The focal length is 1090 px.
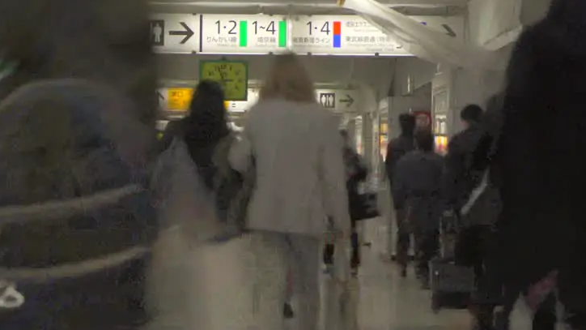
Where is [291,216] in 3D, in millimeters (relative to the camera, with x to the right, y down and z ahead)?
(-8, 291, 6237)

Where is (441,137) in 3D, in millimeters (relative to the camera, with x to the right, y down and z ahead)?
(2062, -384, 15327)

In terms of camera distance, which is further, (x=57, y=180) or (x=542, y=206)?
(x=542, y=206)

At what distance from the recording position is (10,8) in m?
1.63

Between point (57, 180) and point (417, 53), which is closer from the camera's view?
point (57, 180)

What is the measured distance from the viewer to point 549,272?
112 inches

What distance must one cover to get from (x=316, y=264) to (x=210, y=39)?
9159 mm

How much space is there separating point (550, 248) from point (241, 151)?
3652 millimetres

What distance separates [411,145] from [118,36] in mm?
11699

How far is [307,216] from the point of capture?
623 cm

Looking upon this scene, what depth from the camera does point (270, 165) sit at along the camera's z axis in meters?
6.20

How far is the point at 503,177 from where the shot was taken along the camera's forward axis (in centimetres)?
291

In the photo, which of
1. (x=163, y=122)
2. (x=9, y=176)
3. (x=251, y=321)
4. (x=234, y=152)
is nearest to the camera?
(x=9, y=176)

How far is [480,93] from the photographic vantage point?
12735mm

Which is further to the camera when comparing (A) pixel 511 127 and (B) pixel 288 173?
(B) pixel 288 173

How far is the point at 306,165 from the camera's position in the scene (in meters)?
6.20

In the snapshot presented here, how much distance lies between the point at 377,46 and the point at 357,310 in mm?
8576

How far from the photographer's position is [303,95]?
6365mm

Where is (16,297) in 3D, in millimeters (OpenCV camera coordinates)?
(-422, 202, 1640)

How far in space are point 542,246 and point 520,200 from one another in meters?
0.13

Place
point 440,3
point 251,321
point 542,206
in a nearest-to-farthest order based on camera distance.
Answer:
point 542,206 < point 251,321 < point 440,3

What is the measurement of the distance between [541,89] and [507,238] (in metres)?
0.40

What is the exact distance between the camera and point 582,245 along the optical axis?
9.01 feet
